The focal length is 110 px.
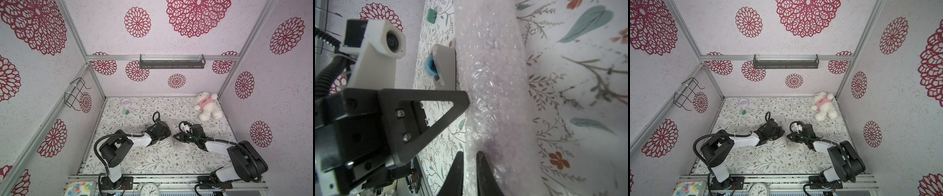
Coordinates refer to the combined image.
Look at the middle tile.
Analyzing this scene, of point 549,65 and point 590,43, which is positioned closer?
point 590,43

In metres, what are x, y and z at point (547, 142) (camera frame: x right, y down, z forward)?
(0.077, 0.043, 0.108)

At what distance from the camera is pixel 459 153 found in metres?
0.089

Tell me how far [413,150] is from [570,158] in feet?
0.440

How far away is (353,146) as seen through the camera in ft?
0.228

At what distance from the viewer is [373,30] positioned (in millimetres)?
102

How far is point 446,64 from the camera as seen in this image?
0.811 ft

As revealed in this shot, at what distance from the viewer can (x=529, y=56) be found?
12.9 centimetres

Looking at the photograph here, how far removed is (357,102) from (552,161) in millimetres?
167

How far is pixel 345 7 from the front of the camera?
1.576ft

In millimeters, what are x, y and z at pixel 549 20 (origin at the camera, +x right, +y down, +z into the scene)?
(84, -76, 117)

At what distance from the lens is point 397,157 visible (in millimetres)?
87

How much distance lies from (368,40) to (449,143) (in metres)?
0.220

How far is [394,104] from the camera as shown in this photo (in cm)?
9.1

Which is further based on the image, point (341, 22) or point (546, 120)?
point (341, 22)

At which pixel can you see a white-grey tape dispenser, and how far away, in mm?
[443, 68], 243 mm

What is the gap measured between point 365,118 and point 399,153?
34 mm
